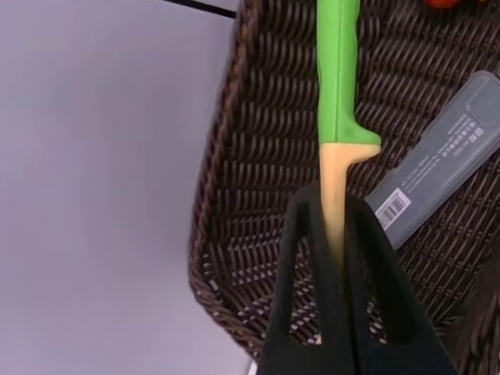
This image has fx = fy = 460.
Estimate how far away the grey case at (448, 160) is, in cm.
25.9
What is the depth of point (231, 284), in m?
0.317
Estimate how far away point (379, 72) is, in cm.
30.9
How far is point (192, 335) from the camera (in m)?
0.378
